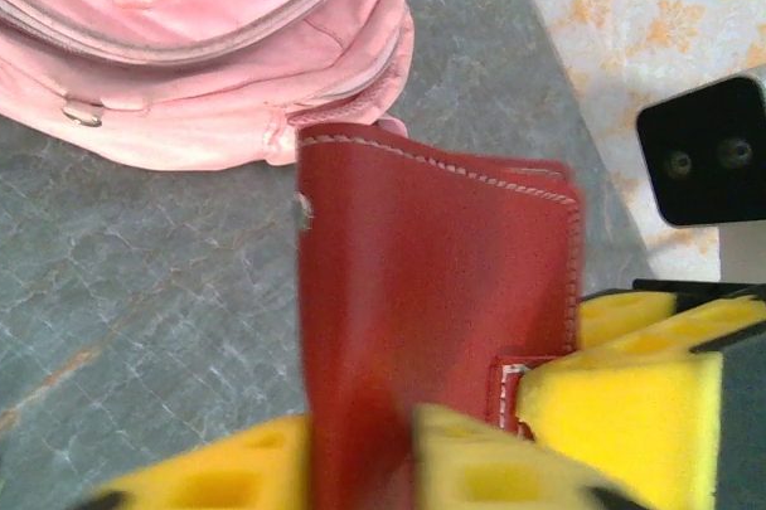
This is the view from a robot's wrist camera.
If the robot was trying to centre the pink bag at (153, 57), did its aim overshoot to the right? Yes
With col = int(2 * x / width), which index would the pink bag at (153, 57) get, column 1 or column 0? Column 0
